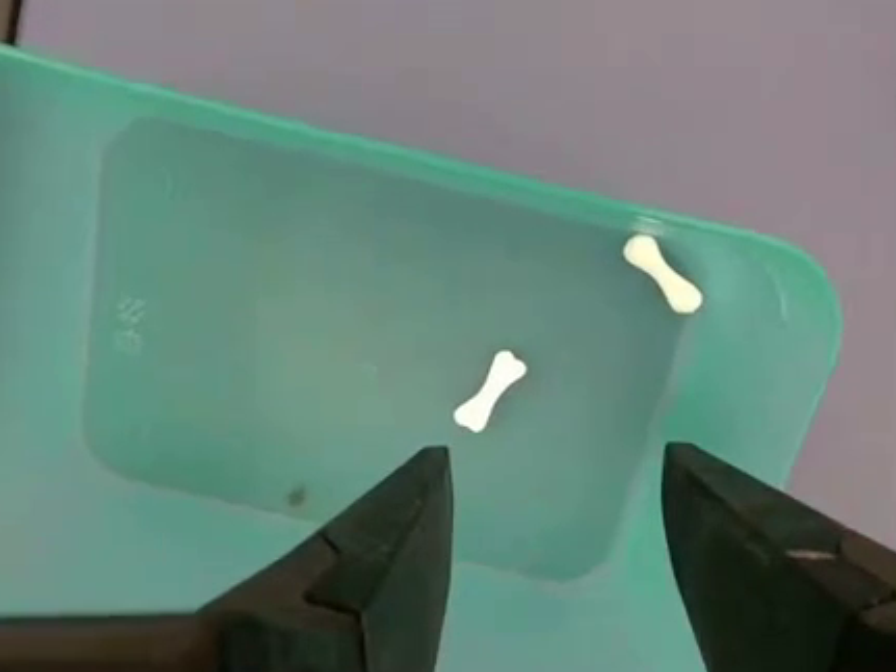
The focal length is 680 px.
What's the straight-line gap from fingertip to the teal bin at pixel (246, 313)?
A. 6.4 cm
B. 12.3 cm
B

